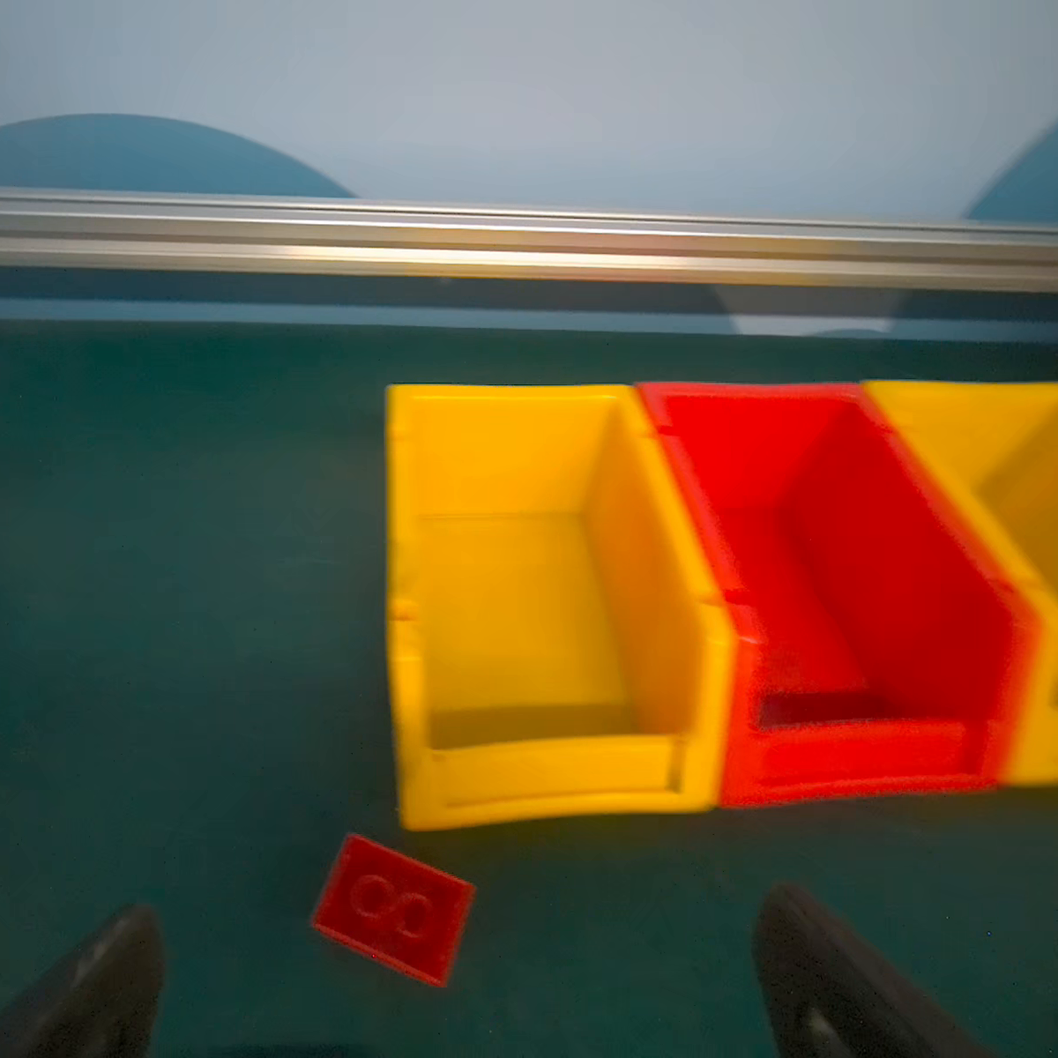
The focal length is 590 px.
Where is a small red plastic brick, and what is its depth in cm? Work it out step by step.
Pixel: (393, 906)
Edge pixels: (328, 881), (459, 938)
Apparent size = sqrt((459 - 328)^2 + (938 - 881)^2) = 143 px
Physical size: about 5.1 cm
Distance from the camera = focal length * physical size / apparent size = 590 * 5.1 / 143 = 21.0 cm
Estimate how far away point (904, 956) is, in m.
0.222
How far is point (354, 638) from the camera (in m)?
0.284
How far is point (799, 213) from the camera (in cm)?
41.9
